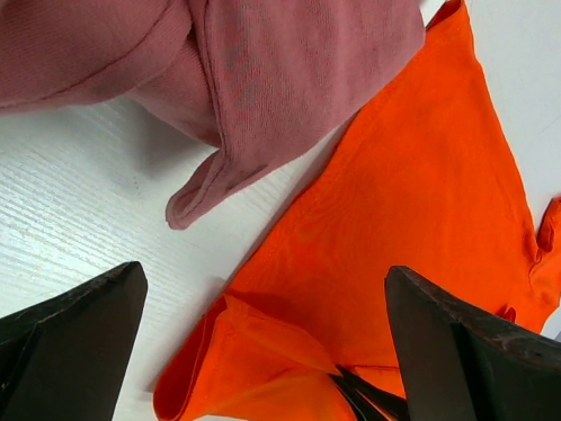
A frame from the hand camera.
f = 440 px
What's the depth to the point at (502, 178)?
434mm
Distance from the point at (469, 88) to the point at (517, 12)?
70mm
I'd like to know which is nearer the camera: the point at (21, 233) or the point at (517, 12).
The point at (21, 233)
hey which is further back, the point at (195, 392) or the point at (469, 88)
The point at (469, 88)
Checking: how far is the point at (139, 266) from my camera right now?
148mm
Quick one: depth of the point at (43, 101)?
107mm
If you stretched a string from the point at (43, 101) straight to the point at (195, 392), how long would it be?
210mm
